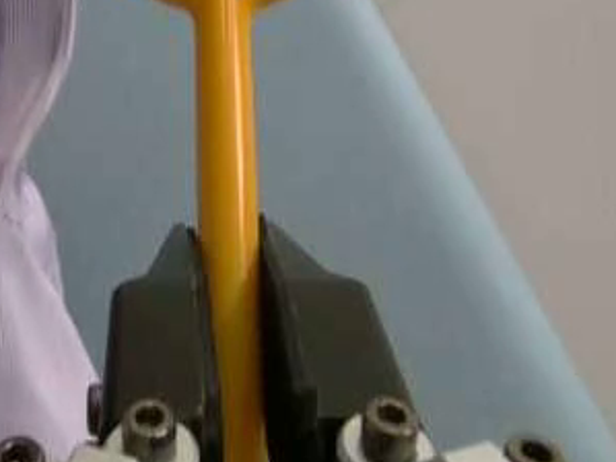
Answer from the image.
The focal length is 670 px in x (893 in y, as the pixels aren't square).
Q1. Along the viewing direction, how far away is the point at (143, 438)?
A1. 8 centimetres

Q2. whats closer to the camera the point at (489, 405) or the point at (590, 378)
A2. The point at (489, 405)

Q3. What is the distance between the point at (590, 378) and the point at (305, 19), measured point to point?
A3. 36 centimetres

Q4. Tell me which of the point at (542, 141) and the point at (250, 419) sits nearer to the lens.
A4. The point at (250, 419)

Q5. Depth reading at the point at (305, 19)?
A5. 64 centimetres

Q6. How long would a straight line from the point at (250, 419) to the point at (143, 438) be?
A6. 4 centimetres

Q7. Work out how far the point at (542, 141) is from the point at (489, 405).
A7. 24 centimetres

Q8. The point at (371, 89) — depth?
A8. 62 centimetres

